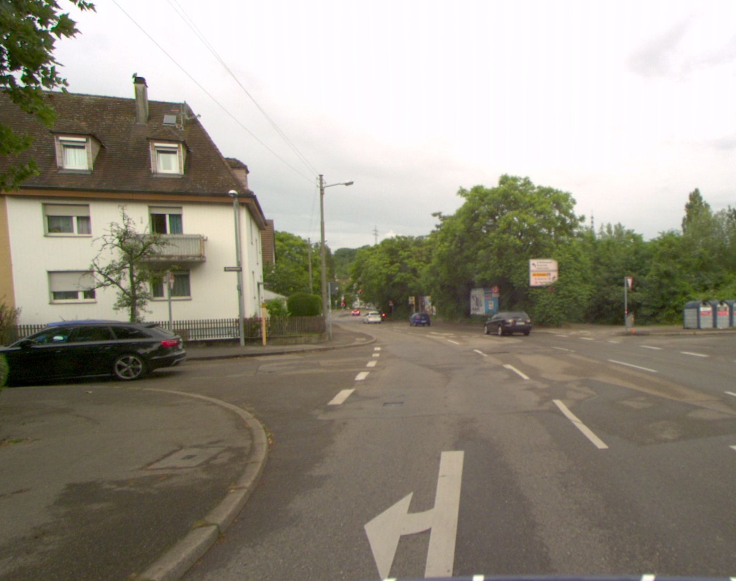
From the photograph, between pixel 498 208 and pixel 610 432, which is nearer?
pixel 610 432

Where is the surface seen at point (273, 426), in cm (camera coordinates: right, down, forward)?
(-134, 212, 823)

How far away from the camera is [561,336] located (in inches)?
1023

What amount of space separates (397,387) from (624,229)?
44405 mm

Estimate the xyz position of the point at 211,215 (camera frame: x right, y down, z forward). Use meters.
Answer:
(-6.70, -3.36, 25.73)

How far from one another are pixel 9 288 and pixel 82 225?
3.72m

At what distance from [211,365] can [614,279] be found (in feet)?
111

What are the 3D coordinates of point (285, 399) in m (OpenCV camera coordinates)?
(-1.49, 2.20, 10.60)

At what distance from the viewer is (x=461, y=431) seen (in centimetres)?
688

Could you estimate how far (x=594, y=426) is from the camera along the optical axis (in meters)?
6.50

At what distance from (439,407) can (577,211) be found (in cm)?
3061

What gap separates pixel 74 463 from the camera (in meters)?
6.34

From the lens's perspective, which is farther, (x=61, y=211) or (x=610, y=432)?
(x=61, y=211)

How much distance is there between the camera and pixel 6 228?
2486 centimetres

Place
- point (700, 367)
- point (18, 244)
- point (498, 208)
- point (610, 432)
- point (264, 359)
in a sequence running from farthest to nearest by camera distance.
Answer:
point (498, 208) > point (18, 244) > point (264, 359) > point (700, 367) > point (610, 432)

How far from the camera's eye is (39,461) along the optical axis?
6512 mm

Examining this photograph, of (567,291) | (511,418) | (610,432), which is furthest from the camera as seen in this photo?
(567,291)

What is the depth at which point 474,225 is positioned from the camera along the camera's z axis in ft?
119

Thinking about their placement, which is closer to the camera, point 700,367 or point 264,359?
point 700,367

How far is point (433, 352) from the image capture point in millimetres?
19414

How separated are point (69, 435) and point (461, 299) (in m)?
44.5

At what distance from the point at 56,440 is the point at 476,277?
36.4 metres

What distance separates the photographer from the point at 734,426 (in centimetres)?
608
